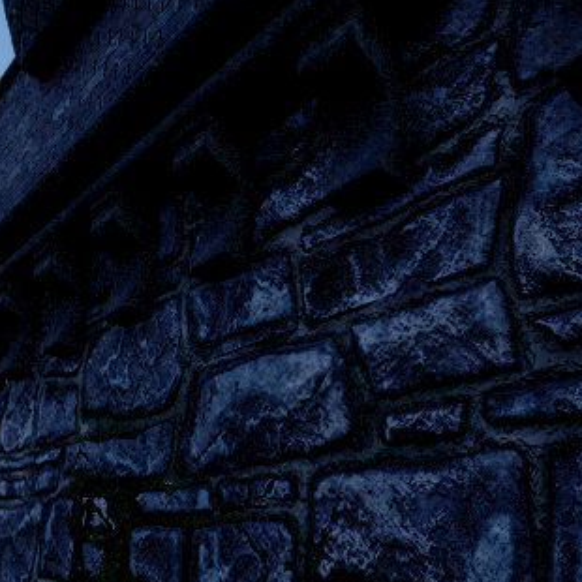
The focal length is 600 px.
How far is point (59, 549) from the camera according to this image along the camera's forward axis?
3.96m

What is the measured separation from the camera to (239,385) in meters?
3.13

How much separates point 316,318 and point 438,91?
111cm

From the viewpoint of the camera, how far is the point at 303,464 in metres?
2.65

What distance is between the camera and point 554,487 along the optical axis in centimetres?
192

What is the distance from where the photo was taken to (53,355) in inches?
186

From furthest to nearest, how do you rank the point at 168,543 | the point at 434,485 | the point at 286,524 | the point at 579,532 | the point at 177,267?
the point at 177,267 → the point at 168,543 → the point at 286,524 → the point at 434,485 → the point at 579,532

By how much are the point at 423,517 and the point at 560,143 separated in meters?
1.42

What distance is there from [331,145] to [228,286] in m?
0.94

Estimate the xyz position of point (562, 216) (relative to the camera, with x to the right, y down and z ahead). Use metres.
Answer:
(0.91, -0.23, 2.22)

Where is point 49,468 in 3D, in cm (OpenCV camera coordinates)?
(-192, 141, 444)

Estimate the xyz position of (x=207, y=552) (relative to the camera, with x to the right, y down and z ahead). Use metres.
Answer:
(-0.43, 1.34, 2.89)

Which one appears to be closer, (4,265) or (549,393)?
(549,393)

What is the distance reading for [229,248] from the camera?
10.8 ft

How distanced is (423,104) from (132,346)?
239cm

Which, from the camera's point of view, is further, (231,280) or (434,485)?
(231,280)

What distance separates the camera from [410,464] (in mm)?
2285

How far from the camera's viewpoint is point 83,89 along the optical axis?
479cm

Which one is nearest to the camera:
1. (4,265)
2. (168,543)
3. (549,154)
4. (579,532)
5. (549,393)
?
(579,532)

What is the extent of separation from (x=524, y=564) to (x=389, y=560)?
1.65ft

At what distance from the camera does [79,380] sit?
4.51m

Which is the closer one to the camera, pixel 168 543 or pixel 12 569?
pixel 168 543

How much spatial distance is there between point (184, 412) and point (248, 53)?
1.94 metres
